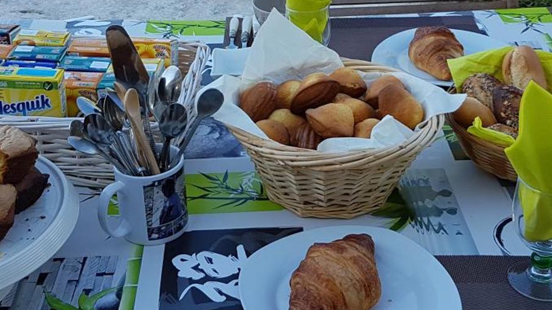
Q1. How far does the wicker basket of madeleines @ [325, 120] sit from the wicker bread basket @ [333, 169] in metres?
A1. 0.08 m.

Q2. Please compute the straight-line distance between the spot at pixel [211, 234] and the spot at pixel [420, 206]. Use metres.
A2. 0.24 m.

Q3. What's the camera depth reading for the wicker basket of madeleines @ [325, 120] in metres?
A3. 1.41 m.

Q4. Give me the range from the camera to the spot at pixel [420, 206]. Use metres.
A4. 1.45 m.

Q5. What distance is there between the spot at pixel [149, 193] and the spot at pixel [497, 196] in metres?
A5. 0.41 m.

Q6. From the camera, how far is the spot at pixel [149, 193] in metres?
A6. 1.34 m.

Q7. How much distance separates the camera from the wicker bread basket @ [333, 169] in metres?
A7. 1.34 m.

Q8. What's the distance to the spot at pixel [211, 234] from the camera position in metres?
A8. 1.40 m.

